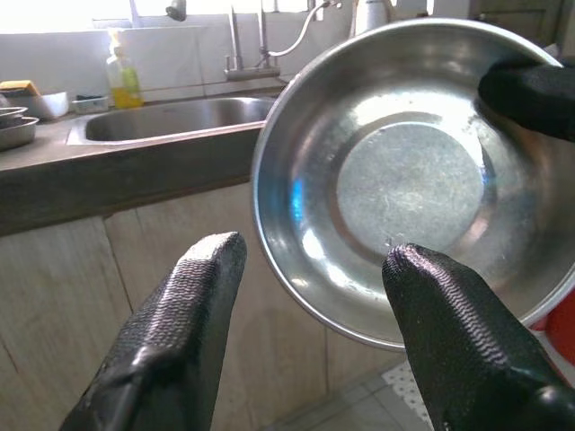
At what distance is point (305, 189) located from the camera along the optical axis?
7.68 inches

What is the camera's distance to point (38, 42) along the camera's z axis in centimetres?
84.9

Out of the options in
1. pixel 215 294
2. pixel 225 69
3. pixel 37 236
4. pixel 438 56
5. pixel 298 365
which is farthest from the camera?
pixel 225 69

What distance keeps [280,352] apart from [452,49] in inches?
30.37

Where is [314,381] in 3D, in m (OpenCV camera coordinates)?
(0.060, 0.420, 0.924)

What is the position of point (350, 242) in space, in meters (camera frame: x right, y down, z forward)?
(0.032, 0.015, 0.196)

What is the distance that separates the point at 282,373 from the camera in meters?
0.859

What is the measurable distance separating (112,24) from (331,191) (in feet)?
3.377

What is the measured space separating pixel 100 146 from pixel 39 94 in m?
0.432

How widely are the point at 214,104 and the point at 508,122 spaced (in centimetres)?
91.8

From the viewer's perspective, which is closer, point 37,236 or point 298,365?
point 37,236

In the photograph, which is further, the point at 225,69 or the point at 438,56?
the point at 225,69

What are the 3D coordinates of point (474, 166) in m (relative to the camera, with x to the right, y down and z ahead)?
(0.093, -0.024, 0.183)

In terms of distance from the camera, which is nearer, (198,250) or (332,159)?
(198,250)

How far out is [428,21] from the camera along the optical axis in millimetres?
158

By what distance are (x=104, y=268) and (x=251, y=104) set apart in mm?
577

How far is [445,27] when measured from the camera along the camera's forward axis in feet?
0.523

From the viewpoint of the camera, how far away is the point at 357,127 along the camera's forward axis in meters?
0.194

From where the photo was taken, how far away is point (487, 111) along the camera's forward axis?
7.10 inches

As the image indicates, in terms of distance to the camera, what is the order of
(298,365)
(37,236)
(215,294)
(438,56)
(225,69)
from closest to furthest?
(215,294)
(438,56)
(37,236)
(298,365)
(225,69)

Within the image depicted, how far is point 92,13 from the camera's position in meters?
0.941

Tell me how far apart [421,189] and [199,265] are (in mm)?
144

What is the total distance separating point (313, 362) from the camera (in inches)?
35.21
